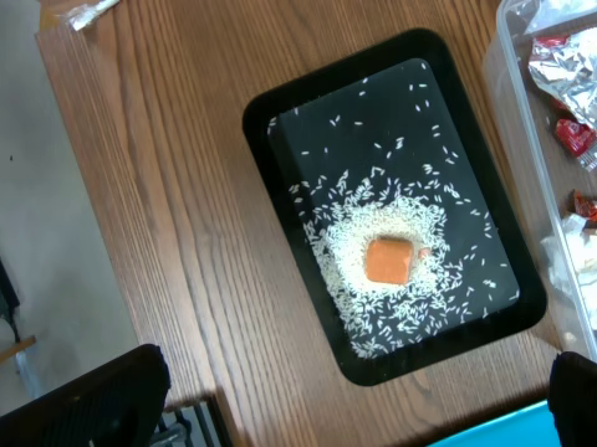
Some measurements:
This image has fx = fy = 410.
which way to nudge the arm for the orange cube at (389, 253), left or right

right

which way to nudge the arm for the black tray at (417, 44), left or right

right

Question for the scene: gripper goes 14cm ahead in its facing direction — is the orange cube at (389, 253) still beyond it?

yes

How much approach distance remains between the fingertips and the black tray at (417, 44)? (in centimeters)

33.1

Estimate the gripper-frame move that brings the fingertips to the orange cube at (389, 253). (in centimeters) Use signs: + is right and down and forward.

[2.7, 10.7, 23.7]

